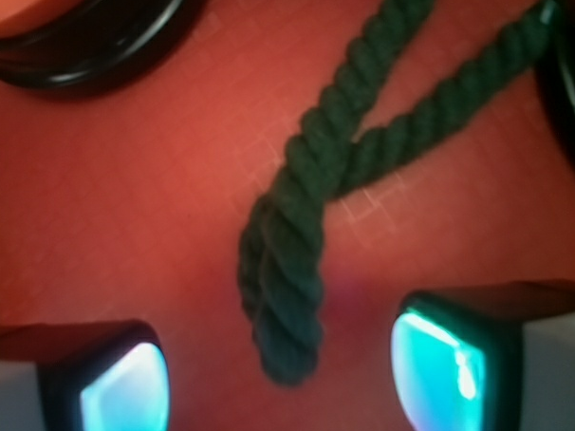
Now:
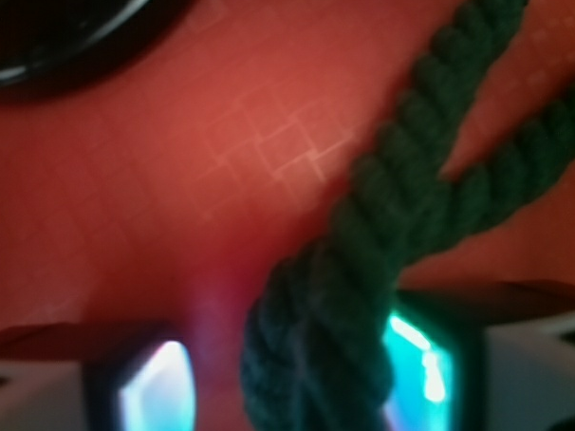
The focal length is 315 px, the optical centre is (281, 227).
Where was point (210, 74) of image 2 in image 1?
[210, 69]
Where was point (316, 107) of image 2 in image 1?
[285, 85]
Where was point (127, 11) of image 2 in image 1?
[152, 30]
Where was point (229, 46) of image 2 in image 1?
[223, 48]
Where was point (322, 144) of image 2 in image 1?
[290, 111]
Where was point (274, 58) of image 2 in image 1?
[254, 54]
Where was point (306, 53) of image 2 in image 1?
[277, 48]
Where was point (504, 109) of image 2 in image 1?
[431, 73]
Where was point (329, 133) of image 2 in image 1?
[295, 103]
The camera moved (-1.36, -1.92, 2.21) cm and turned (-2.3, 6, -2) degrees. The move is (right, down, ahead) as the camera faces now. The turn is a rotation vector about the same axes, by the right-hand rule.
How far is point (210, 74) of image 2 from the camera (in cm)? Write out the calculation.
Match in image 1: (210, 69)
Lens distortion: small
Without the rotation = (210, 69) rotated by (2.3, -6, 2) degrees = (179, 45)
Disparity in x = 179 - 210 = -31 px
Pixels from centre = 179 - 281 = -102 px
Depth = (focal length · move right - pixels from centre · move ahead) / disparity = (315 · (-1.36) - (-102) · 2.21) / (-31) = (-428.4 - (-225.42)) / (-31) = -202.98 / (-31) = 6.5 cm
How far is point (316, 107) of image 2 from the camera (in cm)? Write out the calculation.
Match in image 1: (285, 85)
Lens distortion: small
Without the rotation = (285, 85) rotated by (2.3, -6, 2) degrees = (257, 69)
Disparity in x = 257 - 316 = -59 px
Pixels from centre = 257 - 281 = -24 px
Depth = (focal length · move right - pixels from centre · move ahead) / disparity = (315 · (-1.36) - (-24) · 2.21) / (-59) = (-428.4 - (-53.04)) / (-59) = -375.36 / (-59) = 6.4 cm
